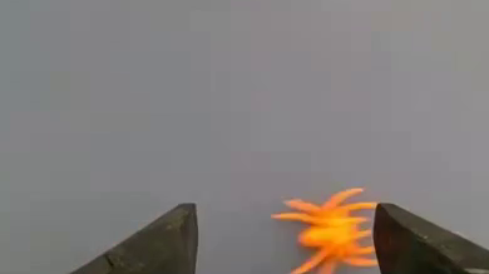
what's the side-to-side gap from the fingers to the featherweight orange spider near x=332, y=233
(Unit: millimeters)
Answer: Right 16 mm.
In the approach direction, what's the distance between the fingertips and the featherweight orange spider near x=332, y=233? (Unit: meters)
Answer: 0.018 m.
